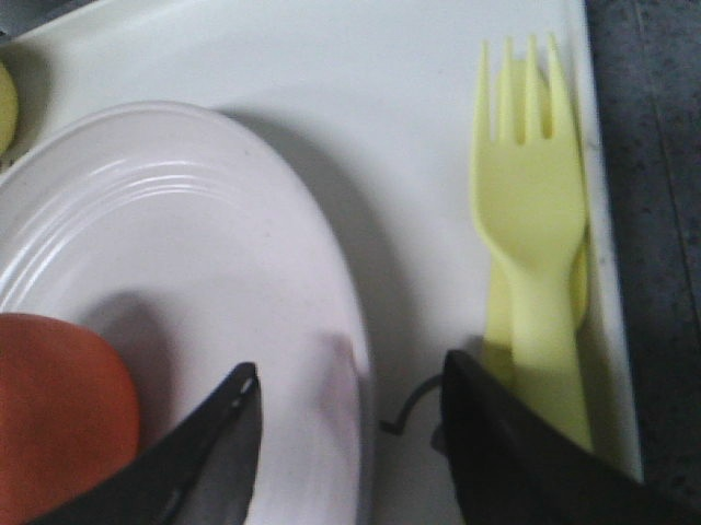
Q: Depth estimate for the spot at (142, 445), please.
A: Close to 8.1 centimeters.
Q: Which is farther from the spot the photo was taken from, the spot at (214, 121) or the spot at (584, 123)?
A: The spot at (214, 121), it's more distant.
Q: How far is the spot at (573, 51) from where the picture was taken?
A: About 13.4 centimeters.
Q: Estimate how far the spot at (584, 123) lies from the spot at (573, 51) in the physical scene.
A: Around 2.1 centimeters, point to point.
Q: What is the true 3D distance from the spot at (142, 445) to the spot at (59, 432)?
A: They're about 7.9 centimeters apart.
